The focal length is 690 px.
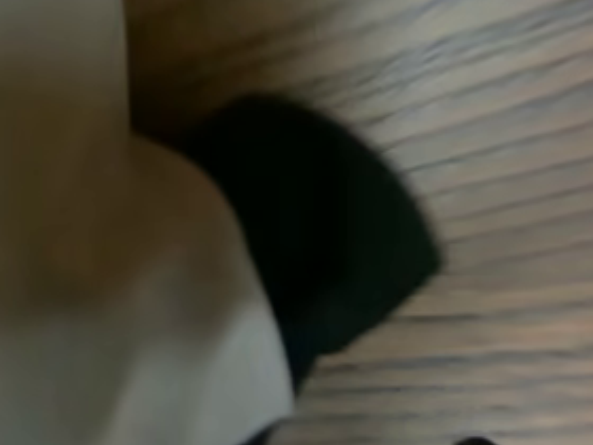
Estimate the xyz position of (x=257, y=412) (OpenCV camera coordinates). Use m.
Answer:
(-0.008, 0.036, 0.131)

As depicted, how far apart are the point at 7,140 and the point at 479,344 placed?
0.102m

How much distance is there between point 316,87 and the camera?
13.6 cm

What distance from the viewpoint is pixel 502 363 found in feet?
0.492

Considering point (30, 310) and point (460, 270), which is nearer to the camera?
point (30, 310)

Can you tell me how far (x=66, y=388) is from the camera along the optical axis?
110mm

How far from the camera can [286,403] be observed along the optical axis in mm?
137

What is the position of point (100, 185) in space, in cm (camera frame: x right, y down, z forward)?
(-3.5, -0.7, 11.9)

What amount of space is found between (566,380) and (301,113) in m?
0.077

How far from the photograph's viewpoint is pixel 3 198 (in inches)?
4.53

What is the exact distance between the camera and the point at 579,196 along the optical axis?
0.142 metres

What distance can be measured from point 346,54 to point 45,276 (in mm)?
70

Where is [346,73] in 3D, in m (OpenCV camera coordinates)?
(0.009, -0.029, 0.135)

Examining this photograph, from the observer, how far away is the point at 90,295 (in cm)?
11.2

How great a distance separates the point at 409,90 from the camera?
136mm

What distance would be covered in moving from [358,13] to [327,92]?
0.051 feet

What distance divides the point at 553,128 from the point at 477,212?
0.021 metres

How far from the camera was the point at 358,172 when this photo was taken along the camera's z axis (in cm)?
13.8

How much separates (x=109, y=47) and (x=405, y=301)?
7.8 cm

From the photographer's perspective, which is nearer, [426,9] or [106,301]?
[106,301]
